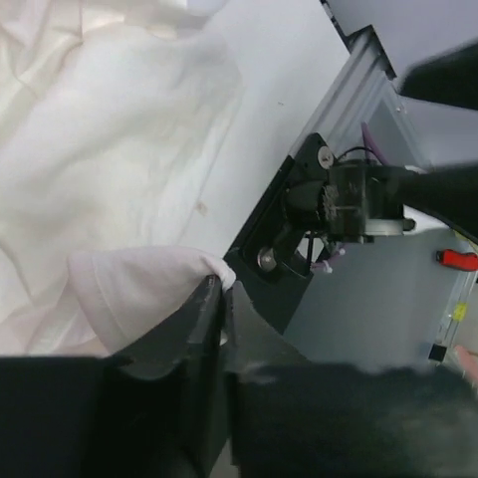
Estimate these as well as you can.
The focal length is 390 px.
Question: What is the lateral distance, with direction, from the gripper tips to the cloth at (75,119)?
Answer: 4.5 inches to the left

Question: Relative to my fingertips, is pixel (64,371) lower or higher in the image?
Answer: lower

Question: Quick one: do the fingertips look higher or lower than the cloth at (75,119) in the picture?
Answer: lower

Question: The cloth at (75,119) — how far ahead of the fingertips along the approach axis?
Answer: 6.5 inches

